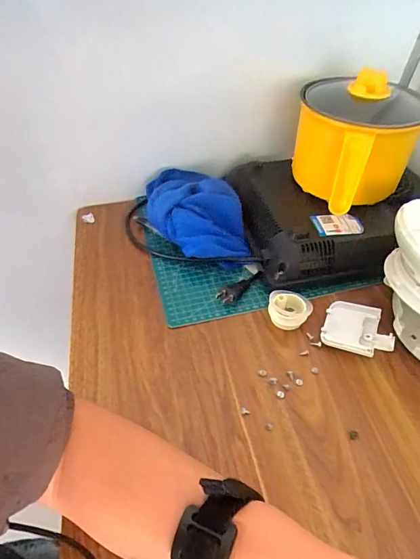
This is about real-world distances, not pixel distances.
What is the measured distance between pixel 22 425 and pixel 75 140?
2.908 ft

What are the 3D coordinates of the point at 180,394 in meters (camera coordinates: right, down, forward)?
(-0.032, 0.124, 0.419)

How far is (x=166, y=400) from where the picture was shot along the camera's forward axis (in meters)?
0.414

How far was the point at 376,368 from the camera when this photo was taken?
0.437 m

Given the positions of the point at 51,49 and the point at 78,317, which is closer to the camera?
the point at 78,317

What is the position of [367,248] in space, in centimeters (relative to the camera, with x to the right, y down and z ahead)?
(21.1, -4.2, 51.7)

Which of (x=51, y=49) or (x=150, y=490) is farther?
(x=51, y=49)

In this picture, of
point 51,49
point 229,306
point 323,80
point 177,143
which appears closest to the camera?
point 229,306

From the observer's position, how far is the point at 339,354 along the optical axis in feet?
1.474

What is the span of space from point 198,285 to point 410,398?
0.933 ft

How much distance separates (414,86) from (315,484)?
615mm

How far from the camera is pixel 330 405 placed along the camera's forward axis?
407mm

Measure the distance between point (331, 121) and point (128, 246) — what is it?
341 millimetres

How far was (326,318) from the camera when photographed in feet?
1.579

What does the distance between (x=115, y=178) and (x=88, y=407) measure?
2.029 ft

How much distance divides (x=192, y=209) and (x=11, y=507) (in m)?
0.418

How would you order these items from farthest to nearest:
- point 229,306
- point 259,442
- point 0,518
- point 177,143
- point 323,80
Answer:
1. point 177,143
2. point 323,80
3. point 229,306
4. point 259,442
5. point 0,518

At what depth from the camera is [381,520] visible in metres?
0.334

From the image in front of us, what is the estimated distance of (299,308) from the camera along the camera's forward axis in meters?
0.481

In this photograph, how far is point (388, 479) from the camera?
354 mm

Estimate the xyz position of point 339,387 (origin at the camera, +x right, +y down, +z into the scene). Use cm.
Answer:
(14.0, 11.8, 42.1)

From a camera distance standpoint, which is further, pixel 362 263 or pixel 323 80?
pixel 323 80

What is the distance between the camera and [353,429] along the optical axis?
386 mm
